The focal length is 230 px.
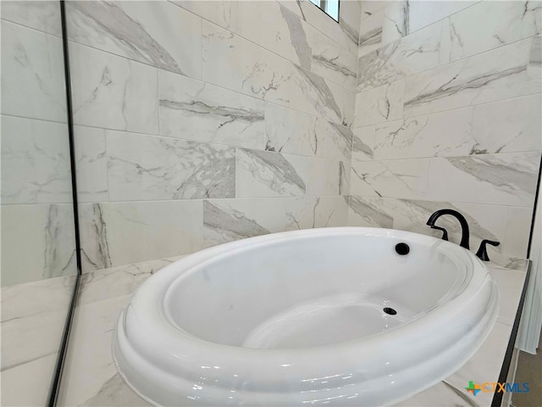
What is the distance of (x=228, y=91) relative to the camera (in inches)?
39.3

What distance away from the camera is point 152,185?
0.85 m

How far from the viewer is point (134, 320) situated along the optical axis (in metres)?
0.38

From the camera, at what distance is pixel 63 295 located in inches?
20.4

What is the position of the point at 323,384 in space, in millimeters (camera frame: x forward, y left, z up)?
(285, -64, -222)

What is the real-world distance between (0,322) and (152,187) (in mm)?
628

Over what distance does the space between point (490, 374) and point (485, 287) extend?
0.93 ft

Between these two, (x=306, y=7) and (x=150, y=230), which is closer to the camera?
(x=150, y=230)

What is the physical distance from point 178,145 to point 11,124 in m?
0.53

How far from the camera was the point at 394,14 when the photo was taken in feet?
4.48

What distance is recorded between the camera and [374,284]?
1167mm

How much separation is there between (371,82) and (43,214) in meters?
1.71

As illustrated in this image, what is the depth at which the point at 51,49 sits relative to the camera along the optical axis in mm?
594

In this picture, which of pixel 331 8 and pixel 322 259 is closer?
pixel 322 259

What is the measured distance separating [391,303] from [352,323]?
0.26 meters

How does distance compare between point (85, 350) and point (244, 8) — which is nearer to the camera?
point (85, 350)

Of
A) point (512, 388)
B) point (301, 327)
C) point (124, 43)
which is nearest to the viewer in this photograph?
point (512, 388)

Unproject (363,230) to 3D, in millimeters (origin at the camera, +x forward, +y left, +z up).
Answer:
(1203, -482, -139)

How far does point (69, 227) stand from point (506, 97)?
1.73 m

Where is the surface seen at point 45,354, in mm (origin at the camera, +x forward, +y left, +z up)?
(343, 334, -222)

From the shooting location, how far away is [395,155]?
54.6 inches

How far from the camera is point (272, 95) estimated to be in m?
1.14

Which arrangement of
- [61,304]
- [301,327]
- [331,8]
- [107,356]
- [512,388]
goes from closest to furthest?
[107,356] < [61,304] < [512,388] < [301,327] < [331,8]
